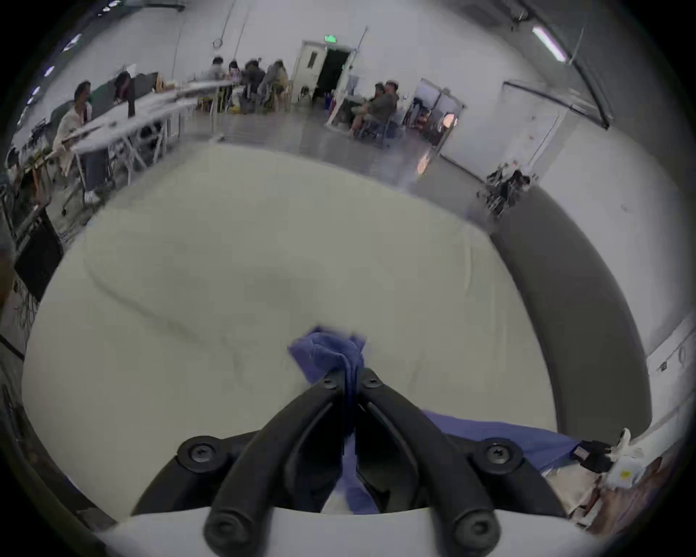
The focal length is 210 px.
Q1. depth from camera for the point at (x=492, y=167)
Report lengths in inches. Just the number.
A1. 223.9

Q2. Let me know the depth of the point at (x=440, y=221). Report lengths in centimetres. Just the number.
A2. 98.8

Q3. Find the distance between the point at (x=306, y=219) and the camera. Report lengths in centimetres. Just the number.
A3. 63.8

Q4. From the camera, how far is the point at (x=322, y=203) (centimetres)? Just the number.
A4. 72.1

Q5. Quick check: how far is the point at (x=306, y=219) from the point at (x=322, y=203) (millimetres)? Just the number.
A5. 126

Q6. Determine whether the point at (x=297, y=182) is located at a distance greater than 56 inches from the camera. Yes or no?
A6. No

